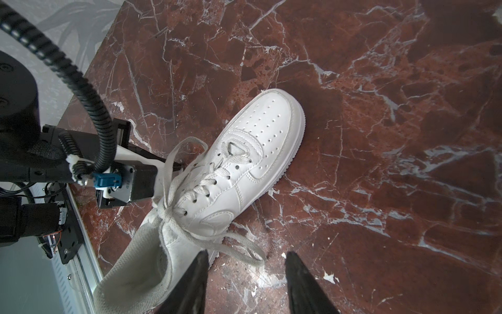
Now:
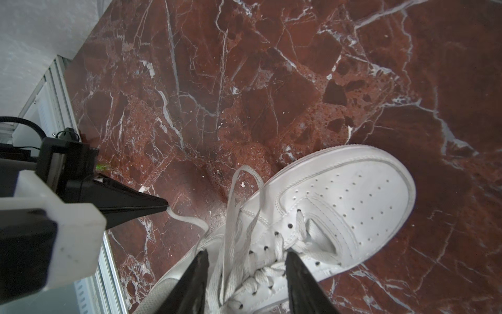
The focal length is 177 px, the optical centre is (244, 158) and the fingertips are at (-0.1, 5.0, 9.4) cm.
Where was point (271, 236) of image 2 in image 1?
[207, 167]
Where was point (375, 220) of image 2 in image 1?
[270, 127]
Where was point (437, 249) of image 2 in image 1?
[337, 147]
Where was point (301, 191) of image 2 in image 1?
[225, 133]
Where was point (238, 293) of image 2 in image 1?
[181, 201]
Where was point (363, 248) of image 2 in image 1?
[266, 147]
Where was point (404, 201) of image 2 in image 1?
[287, 110]
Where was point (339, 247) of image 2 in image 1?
[247, 149]
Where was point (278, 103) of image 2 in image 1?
[213, 93]
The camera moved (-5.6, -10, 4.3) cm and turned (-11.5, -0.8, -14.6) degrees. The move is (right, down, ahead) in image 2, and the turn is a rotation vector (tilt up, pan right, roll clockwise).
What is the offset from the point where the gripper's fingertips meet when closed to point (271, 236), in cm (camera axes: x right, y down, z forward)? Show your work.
In image 1: (207, 167)
Lens distortion: small
Corrected for the turn = (207, 167) rotated by (11.5, 0.8, 14.6) degrees = (212, 122)
Parallax in y = 122 - 236 = -114 px
Pixels from centre = 122 - 158 = -36 px
Depth = (focal length × move down - pixels from centre × move ahead) / parallax = (177 × (-10) - (-36) × 4.3) / (-114) = (-1770 - (-154.8)) / (-114) = -1615.2 / (-114) = 14.2 cm
Right of the camera ≈ 2.1 cm
Down from the camera ≈ 5.9 cm
From the fingertips = (right, down, depth) - fingertips = (2.1, 5.9, 14.2) - (-0.1, 5.0, 9.4) = (2.2, 0.9, 4.8) cm
Is that point where the fingertips would close? no
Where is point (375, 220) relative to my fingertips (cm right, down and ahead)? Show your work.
In image 1: (270, 127)
Lens distortion: small
Corrected for the turn = (270, 127) rotated by (11.5, 0.8, 14.6) degrees = (286, 97)
Parallax in y = 97 - 220 = -123 px
Pixels from centre = 97 - 158 = -61 px
Depth = (focal length × move down - pixels from centre × move ahead) / parallax = (177 × (-10) - (-61) × 4.3) / (-123) = (-1770 - (-262.3)) / (-123) = -1507.7 / (-123) = 12.3 cm
Right of the camera ≈ 9.1 cm
Down from the camera ≈ 4.1 cm
From the fingertips = (right, down, depth) - fingertips = (9.1, 4.1, 12.3) - (-0.1, 5.0, 9.4) = (9.2, -0.9, 2.9) cm
Is that point where the fingertips would close? no
